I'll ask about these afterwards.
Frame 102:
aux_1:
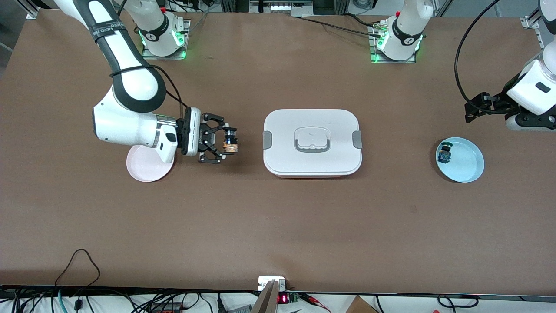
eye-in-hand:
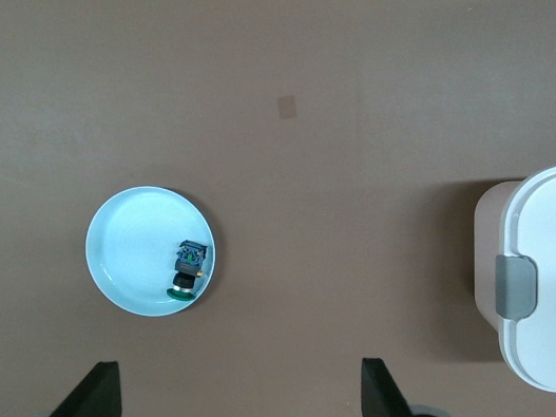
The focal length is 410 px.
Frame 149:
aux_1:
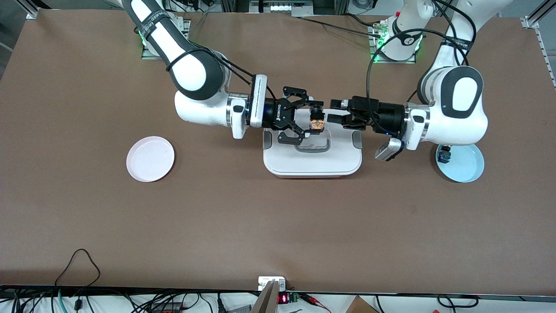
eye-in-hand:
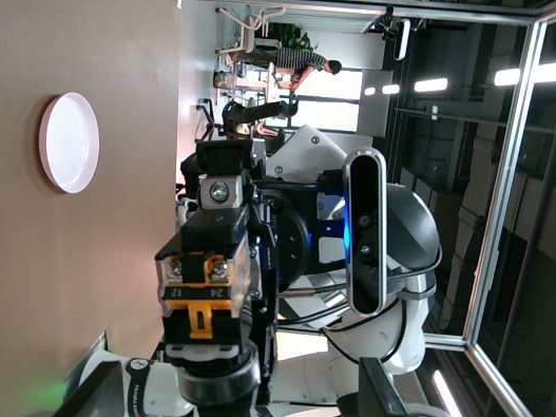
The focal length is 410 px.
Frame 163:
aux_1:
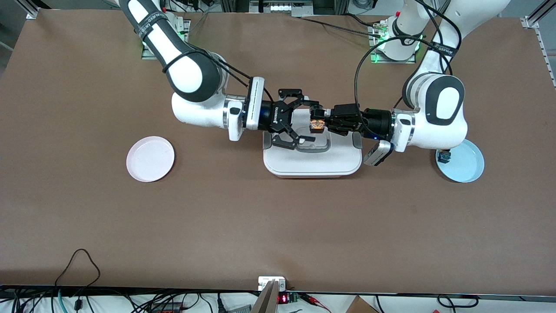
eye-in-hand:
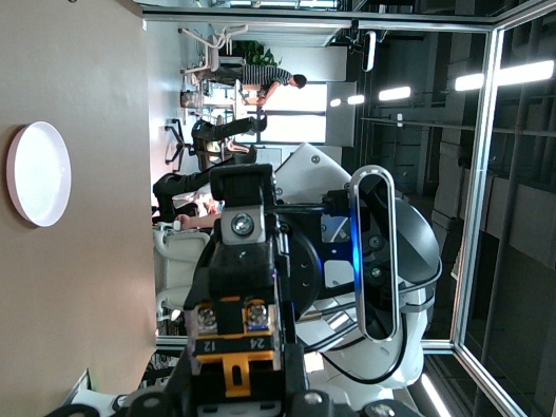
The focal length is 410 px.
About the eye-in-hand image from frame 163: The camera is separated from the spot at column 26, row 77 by 70.4cm.
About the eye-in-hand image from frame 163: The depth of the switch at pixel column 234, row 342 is 12.8cm.
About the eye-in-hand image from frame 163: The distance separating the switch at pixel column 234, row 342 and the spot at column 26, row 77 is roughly 76.7cm.
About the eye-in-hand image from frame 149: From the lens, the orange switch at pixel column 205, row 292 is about 14.9cm away.
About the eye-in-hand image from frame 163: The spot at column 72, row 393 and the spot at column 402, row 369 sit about 73.2cm from each other.
